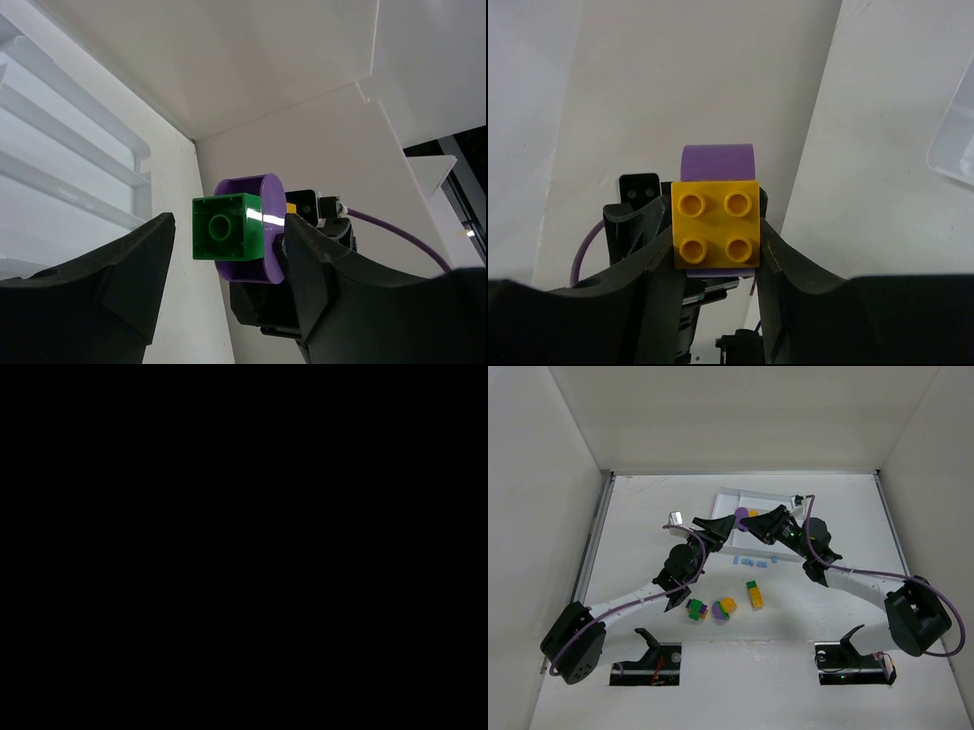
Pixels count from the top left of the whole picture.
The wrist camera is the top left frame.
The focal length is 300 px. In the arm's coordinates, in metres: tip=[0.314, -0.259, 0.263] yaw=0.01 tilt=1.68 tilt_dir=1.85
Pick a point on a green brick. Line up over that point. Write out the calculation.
Green brick: pixel (228, 226)
Going straight down, the gripper lands at: (233, 218)
Gap right in the image ≈ 0.004 m
Gap up in the image ≈ 0.000 m
Image right, in the arm's axes = (cos(yaw), sin(yaw)) = (cos(0.01), sin(0.01)) = (1.000, 0.010)
Image up, in the arm's axes = (-sin(yaw), cos(yaw)) = (-0.010, 1.000)
Move = gap right * image right + gap up * image up = 0.004 * (1.000, 0.010) + 0.000 * (-0.010, 1.000) = (0.004, 0.000) m
Target = tip + move = (0.314, -0.259) + (0.004, 0.000) = (0.318, -0.259) m
Length of the move = sqrt(0.004^2 + 0.000^2) = 0.004 m
Lined up to begin with (within 0.02 m)? 0.004 < 0.02, so yes
